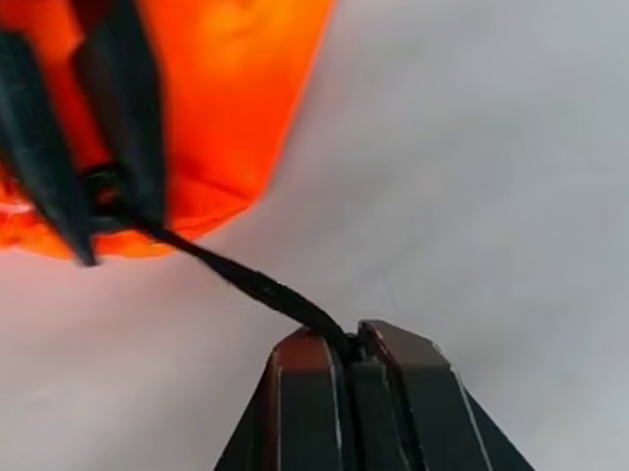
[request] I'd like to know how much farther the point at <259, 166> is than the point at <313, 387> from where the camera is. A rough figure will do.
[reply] roughly 149 mm
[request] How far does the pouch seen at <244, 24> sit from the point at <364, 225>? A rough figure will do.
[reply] roughly 77 mm
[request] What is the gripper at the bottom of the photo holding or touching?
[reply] It is pinching a thin black cord or strap.
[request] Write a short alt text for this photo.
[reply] Two dark grippers hold a black cord beside a bright orange item on a pale surface.
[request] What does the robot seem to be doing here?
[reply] Two grippers seem to be pulling or handling a black cord by a bright orange item.
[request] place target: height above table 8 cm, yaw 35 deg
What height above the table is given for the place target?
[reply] 8 cm
